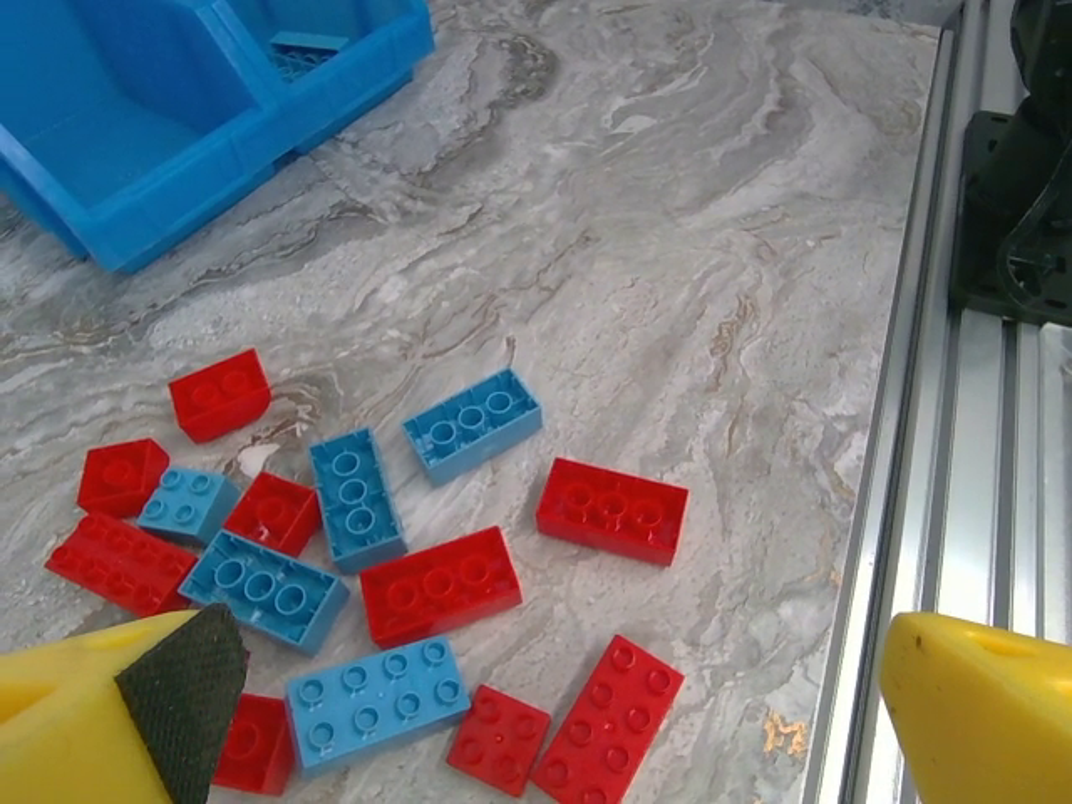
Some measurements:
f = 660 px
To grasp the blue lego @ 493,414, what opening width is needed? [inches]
The width across the blue lego @ 493,414 works out to 1.4 inches.
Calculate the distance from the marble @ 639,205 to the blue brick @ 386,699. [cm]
The distance of the marble @ 639,205 from the blue brick @ 386,699 is about 34.0 centimetres.
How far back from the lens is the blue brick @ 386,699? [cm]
Looking through the camera, the blue brick @ 386,699 is about 24.7 centimetres away.
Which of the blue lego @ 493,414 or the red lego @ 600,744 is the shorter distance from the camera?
The nearer to the camera, of the blue lego @ 493,414 and the red lego @ 600,744, is the red lego.
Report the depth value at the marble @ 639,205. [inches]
Relative to the camera, the marble @ 639,205 sits at a depth of 17.6 inches.
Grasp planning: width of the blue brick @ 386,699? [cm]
The width across the blue brick @ 386,699 works out to 3.2 centimetres.
